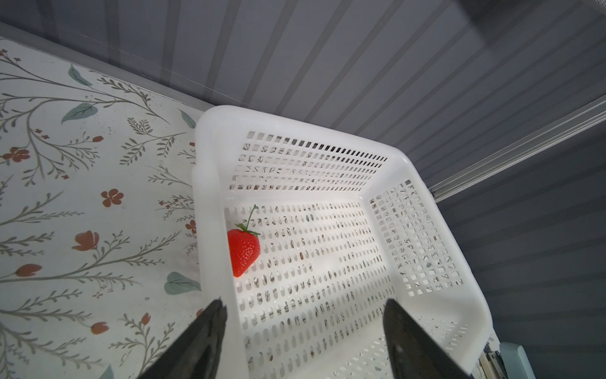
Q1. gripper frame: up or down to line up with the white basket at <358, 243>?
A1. down

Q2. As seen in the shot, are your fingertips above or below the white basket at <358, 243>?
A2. below

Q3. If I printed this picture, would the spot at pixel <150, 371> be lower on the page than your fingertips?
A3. yes

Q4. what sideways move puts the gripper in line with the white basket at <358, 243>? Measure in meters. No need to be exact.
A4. right: 0.09 m

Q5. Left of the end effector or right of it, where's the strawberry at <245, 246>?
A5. left

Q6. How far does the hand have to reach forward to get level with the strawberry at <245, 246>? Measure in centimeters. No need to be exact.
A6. 10 cm

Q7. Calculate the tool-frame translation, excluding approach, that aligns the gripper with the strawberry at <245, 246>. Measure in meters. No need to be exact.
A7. left: 0.05 m, then down: 0.05 m

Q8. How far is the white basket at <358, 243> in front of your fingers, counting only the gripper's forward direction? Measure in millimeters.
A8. 211 mm

